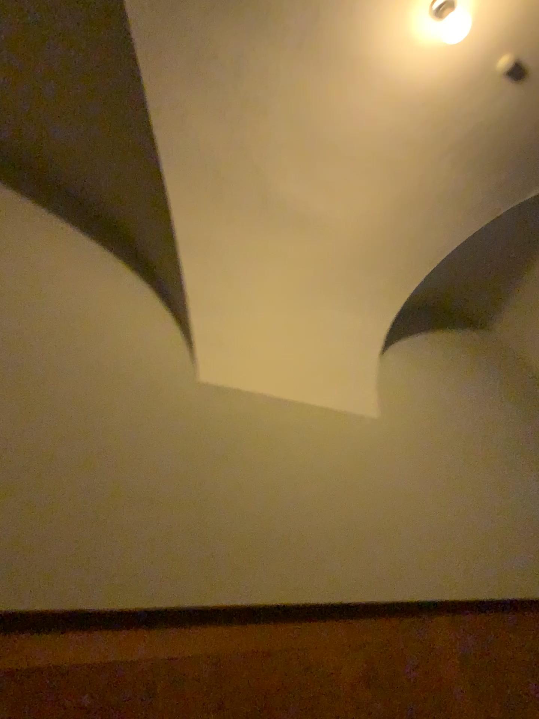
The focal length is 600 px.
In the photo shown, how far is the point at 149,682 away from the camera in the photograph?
2137 millimetres

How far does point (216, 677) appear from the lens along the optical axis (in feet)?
7.50

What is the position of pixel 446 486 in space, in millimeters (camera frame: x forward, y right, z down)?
(3832, 1135, 851)

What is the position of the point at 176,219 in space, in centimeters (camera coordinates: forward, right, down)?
(320, -49, -71)

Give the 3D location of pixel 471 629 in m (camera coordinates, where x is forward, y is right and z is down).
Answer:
(3.21, 1.09, 1.48)

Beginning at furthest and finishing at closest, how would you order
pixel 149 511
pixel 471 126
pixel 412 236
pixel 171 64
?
pixel 412 236 > pixel 471 126 > pixel 171 64 > pixel 149 511

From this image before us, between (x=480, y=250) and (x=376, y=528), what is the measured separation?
7.76ft

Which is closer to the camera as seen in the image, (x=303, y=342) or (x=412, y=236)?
(x=303, y=342)

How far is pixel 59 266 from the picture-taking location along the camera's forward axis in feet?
9.80

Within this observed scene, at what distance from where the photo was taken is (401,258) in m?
4.03

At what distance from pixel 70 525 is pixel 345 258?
2.32m

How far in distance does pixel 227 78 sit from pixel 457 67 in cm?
130

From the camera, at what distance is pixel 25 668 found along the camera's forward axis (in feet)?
6.39

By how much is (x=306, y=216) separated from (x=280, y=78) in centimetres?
78

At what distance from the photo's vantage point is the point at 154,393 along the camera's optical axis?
2904 millimetres

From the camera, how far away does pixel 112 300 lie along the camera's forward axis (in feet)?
10.1

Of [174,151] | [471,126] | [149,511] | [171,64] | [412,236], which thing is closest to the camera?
[149,511]

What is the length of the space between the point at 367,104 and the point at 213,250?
1186 millimetres

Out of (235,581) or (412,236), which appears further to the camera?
(412,236)

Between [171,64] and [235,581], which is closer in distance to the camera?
[235,581]

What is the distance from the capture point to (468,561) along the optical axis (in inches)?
140

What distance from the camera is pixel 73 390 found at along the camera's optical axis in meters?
2.65

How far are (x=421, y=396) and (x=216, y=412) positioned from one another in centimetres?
179
